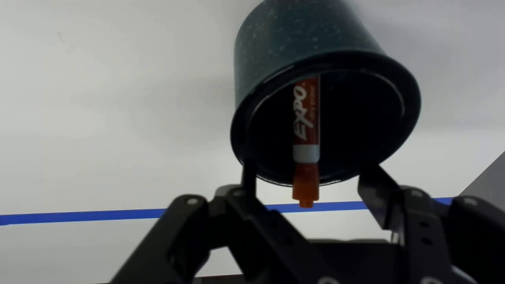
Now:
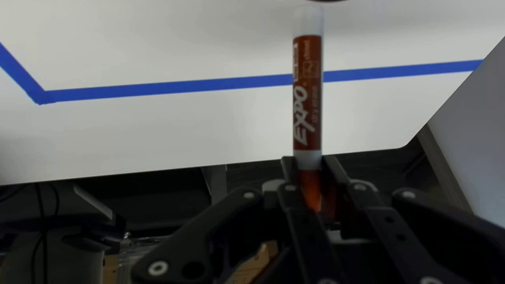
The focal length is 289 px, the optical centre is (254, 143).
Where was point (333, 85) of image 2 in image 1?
[306, 214]
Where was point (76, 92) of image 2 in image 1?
[31, 216]
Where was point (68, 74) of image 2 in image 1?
[24, 202]
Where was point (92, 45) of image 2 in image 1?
[51, 180]
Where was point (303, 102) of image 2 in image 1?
moved
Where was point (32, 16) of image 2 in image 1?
out of view
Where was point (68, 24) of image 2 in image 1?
[26, 164]
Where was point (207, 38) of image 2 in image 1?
[173, 177]
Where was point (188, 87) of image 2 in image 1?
[153, 214]
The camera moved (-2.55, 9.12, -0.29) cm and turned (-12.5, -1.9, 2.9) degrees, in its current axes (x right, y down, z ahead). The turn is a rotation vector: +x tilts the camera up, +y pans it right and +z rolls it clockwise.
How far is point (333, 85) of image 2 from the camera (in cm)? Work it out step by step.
Same point in image 1: (306, 214)
Lens distortion: small
Without the rotation = (306, 214) rotated by (12.5, 1.9, -2.9) degrees = (316, 147)
Disparity in y = 147 - 85 = 62 px
Pixels from centre = 147 - 143 = 4 px
Depth = (focal length * move down - pixels from centre * move ahead) / disparity = (289 * 9.12 - 4 * (-0.29)) / 62 = (2635.68 - (-1.16)) / 62 = 2636.84 / 62 = 42.5 cm
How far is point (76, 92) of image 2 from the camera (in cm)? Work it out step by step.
Same point in image 1: (31, 216)
Lens distortion: small
Without the rotation = (31, 216) rotated by (12.5, 1.9, -2.9) degrees = (55, 161)
Disparity in y = 161 - 92 = 69 px
Pixels from centre = 161 - 143 = 18 px
Depth = (focal length * move down - pixels from centre * move ahead) / disparity = (289 * 9.12 - 18 * (-0.29)) / 69 = (2635.68 - (-5.22)) / 69 = 2640.9 / 69 = 38.3 cm
